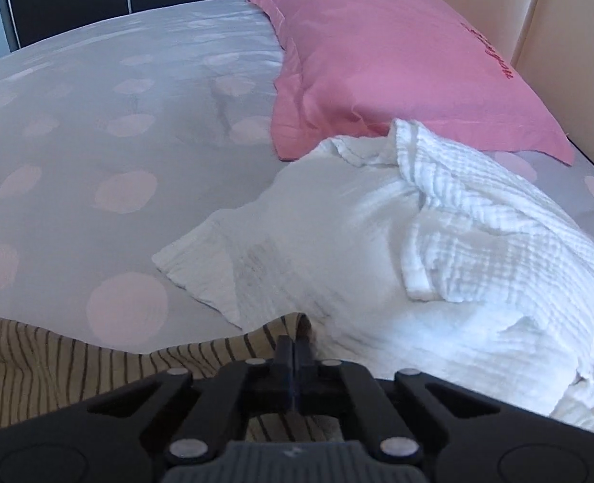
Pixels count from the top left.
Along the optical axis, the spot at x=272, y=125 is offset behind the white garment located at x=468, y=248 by 11 in.
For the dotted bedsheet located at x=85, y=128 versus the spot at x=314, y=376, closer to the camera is the spot at x=314, y=376.
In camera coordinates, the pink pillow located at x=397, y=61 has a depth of 17 in.
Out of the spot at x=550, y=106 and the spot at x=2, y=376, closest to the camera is the spot at x=2, y=376.
